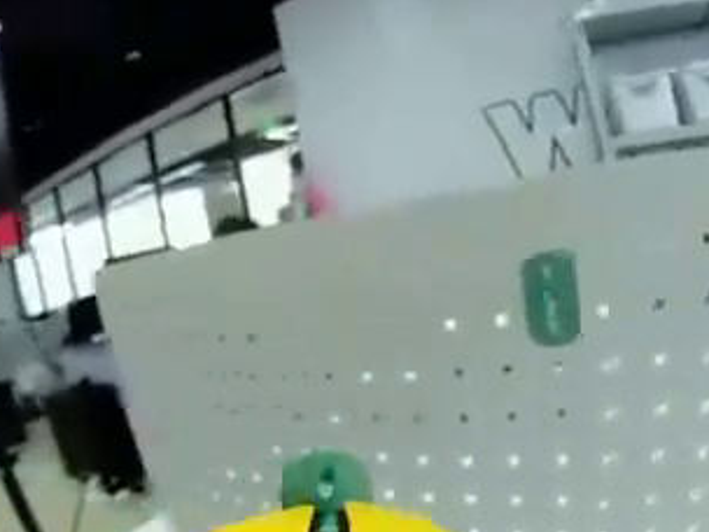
Which is closer to where the photo was taken from, the green hook assembly @ (325, 481) or the mounting plate @ (693, 446)?
[A] the mounting plate
[B] the green hook assembly
Answer: B
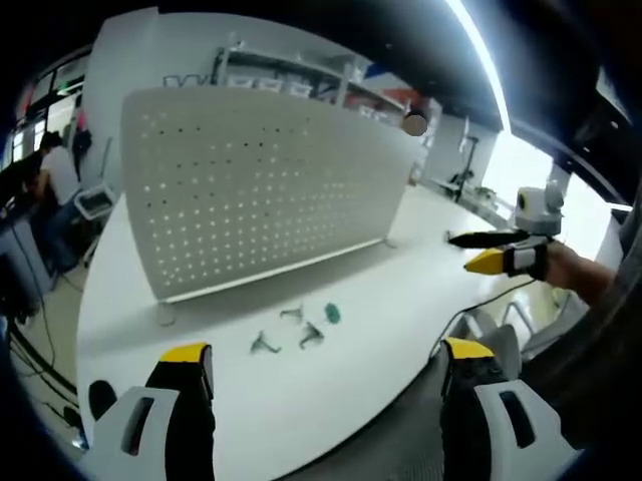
Which is closer to where the photo was taken from, the white perforated mounting plate @ (271, 190) or the white table @ (401, 301)?
[A] the white perforated mounting plate
[B] the white table
Answer: A
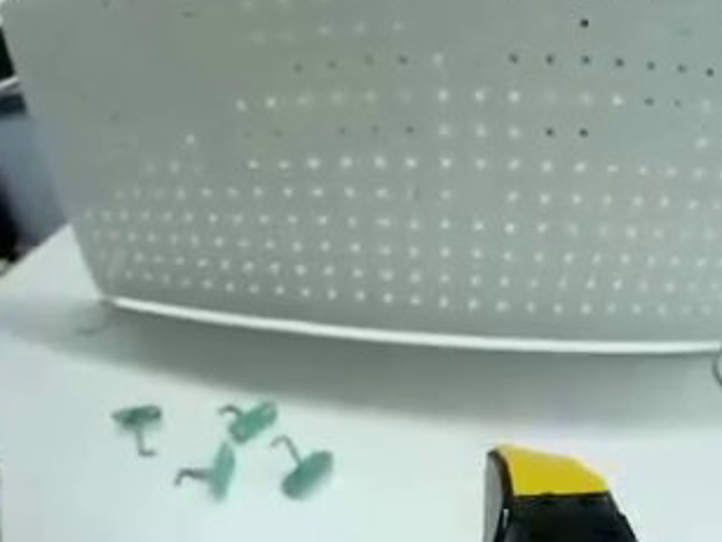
Which is closer to where the photo was taken from, pixel (273, 533) or pixel (322, 130)?
[A] pixel (273, 533)
[B] pixel (322, 130)
Answer: A
